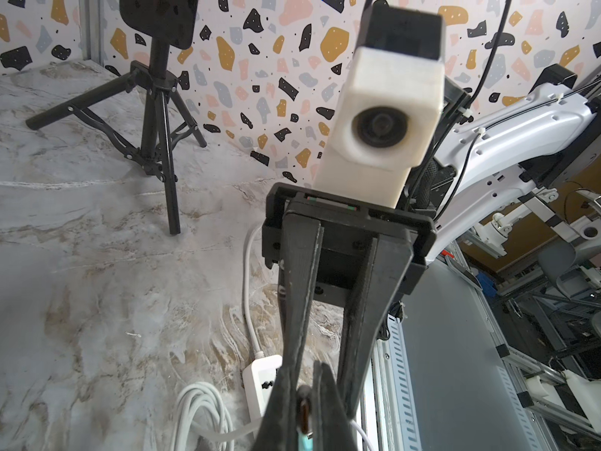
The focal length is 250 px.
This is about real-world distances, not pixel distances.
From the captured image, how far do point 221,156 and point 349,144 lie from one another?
57.0 cm

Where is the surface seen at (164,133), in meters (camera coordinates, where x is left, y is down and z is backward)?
(0.203, -0.127, -0.386)

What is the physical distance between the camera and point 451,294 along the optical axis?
77.7cm

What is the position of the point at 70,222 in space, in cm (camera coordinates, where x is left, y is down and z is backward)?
(31.1, -0.3, -34.8)

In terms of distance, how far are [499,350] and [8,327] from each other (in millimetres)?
981

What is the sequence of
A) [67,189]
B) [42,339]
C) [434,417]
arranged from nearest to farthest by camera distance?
1. [42,339]
2. [67,189]
3. [434,417]

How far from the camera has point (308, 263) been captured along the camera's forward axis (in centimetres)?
12.2

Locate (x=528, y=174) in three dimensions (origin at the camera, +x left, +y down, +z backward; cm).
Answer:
(-30.6, -6.4, -33.6)

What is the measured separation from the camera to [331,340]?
1.436 feet

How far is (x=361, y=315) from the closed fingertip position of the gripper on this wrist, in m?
0.035

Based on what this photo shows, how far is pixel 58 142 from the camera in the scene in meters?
0.420

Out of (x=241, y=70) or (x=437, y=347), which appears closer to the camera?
(x=437, y=347)

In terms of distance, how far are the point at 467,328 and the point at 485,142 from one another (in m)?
0.632

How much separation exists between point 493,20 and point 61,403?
34.76 inches

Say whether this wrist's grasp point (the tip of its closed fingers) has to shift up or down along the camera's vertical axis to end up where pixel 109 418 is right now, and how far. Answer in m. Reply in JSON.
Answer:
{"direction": "down", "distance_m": 0.126}

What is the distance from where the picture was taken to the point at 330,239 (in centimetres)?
14.2

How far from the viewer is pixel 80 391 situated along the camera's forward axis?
250 mm

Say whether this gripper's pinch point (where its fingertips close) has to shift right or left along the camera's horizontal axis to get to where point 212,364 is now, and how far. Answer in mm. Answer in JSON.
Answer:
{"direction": "left", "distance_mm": 116}

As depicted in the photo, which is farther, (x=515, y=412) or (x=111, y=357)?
(x=515, y=412)

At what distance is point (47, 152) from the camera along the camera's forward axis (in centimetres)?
39.8

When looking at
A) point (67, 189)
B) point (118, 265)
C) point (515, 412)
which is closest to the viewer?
point (118, 265)

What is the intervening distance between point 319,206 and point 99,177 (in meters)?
0.436

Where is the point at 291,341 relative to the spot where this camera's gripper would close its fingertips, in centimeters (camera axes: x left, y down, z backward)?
(0.6, -0.8, -1.2)

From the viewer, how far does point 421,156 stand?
9.3 cm

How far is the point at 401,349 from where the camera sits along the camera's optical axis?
0.509m

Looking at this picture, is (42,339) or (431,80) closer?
(431,80)

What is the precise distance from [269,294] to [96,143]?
15.46 inches
